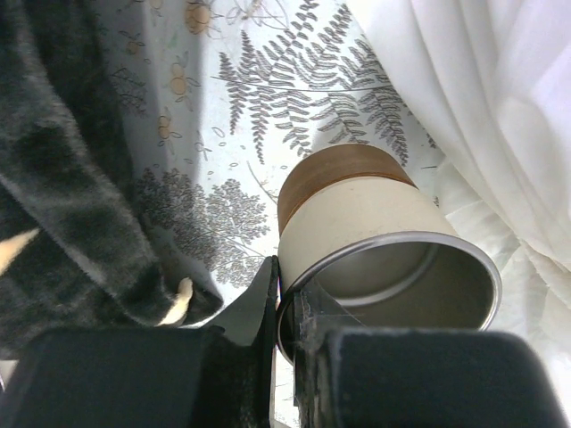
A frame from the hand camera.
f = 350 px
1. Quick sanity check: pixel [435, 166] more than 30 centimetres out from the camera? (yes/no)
no
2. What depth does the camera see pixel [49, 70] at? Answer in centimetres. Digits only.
15.3
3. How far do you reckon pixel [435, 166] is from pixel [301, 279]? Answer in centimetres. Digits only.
11.7
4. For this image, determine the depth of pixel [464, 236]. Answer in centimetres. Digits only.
17.5
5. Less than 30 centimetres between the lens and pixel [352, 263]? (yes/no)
yes
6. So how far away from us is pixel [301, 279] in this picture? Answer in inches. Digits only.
4.2
